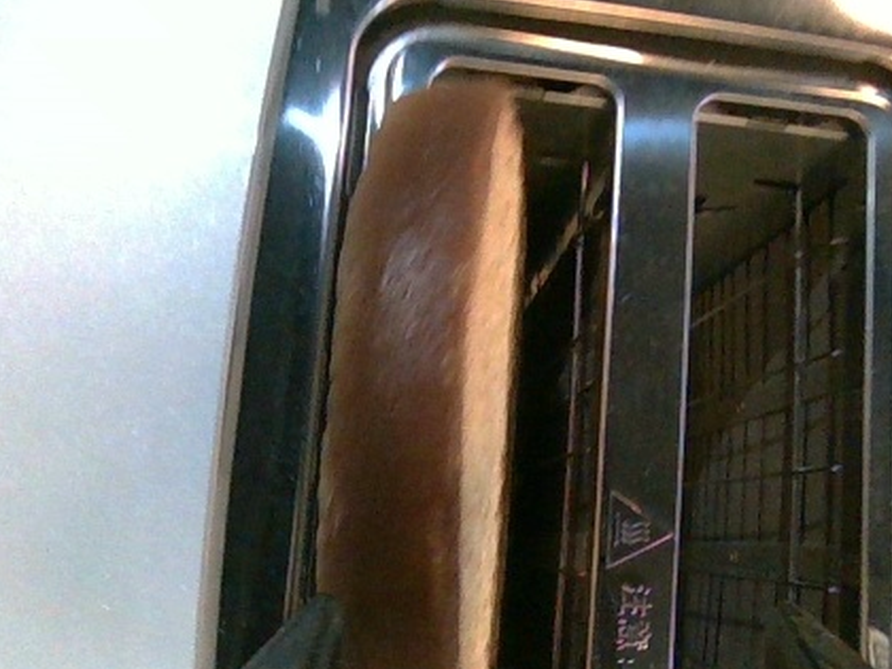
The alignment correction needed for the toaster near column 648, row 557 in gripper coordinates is 2.2 cm right and 2.8 cm down.
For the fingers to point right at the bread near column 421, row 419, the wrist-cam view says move up.
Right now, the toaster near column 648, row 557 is 6.1 cm from the gripper tips.
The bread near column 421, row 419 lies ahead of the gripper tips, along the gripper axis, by 2.4 cm.
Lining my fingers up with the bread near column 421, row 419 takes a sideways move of 1.7 cm left.
